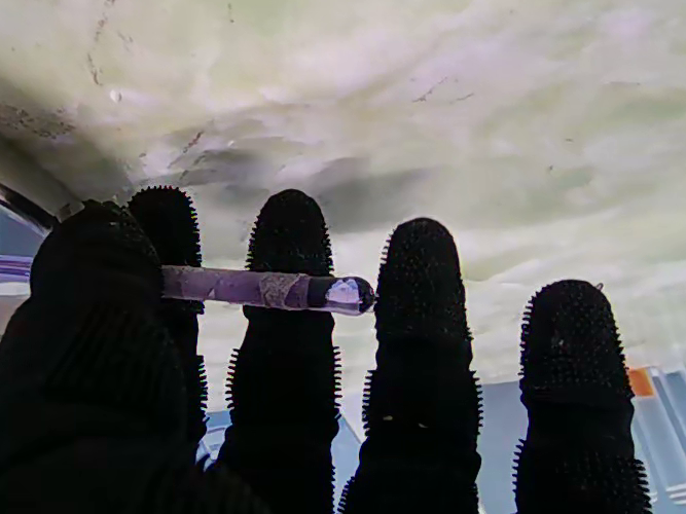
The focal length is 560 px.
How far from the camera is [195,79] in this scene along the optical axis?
0.375ft

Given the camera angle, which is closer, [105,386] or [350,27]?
[105,386]

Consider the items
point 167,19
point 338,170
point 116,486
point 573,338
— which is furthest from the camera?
point 338,170

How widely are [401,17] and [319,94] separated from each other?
0.079ft

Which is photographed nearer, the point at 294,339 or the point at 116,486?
the point at 116,486

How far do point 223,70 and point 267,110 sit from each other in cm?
1.6

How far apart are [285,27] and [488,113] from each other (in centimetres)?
5.8

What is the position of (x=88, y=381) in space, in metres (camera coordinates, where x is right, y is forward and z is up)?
(-0.033, 0.068, -0.016)

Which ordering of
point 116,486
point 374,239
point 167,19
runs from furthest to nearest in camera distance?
point 374,239 > point 167,19 > point 116,486

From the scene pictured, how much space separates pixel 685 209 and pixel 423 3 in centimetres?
15.1

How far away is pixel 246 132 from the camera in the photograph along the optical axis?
13.3 cm

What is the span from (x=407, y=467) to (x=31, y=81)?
109 millimetres

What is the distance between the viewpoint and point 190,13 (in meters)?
0.100

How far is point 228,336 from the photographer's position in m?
0.287

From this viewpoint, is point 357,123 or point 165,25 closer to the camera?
point 165,25

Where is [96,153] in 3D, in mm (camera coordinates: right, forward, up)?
(-60, 131, 25)

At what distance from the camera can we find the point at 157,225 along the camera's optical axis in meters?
0.115

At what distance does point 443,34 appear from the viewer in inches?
4.55

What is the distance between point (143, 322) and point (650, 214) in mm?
192

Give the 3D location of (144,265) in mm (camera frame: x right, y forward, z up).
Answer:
(-32, 88, -1)

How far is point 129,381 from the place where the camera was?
0.231ft

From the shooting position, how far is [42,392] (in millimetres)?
66

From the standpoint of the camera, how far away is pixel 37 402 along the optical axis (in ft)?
0.213
